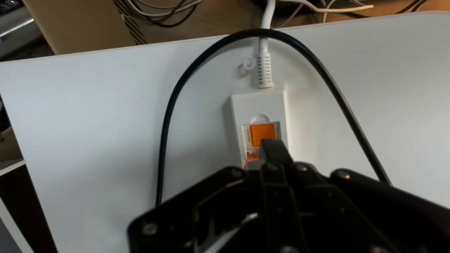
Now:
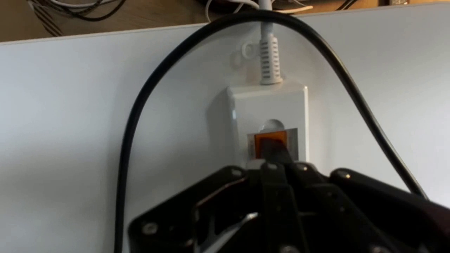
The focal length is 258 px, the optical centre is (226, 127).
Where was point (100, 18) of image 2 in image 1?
[173, 25]
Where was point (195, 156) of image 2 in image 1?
[211, 141]
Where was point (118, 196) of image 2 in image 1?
[156, 164]
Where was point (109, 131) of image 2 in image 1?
[152, 117]
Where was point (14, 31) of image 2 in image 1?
[109, 38]
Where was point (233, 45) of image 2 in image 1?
[240, 56]
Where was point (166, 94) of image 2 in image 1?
[191, 92]
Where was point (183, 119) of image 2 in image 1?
[203, 111]
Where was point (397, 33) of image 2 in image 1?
[384, 46]
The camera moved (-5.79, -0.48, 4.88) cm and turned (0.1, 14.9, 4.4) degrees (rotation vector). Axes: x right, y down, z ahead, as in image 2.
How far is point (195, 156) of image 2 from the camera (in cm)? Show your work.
Match in image 1: (211, 141)
Lens distortion: small
Without the rotation = (211, 141) rotated by (-0.1, -14.9, -4.4) degrees = (142, 146)
Disparity in x = 142 - 195 = -53 px
Pixels from centre = 142 - 226 = -84 px
Depth = (focal length · move right - pixels from centre · move ahead) / disparity = (258 · (-5.79) - (-84) · 4.88) / (-53) = (-1493.82 - (-409.92)) / (-53) = -1083.9 / (-53) = 20.5 cm
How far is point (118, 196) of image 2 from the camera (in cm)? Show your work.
Match in image 1: (156, 164)
Lens distortion: small
Without the rotation = (156, 164) rotated by (-0.1, -14.9, -4.4) degrees = (80, 177)
Disparity in x = 80 - 118 = -38 px
Pixels from centre = 80 - 226 = -146 px
Depth = (focal length · move right - pixels from centre · move ahead) / disparity = (258 · (-5.79) - (-146) · 4.88) / (-38) = (-1493.82 - (-712.48)) / (-38) = -781.34 / (-38) = 20.6 cm
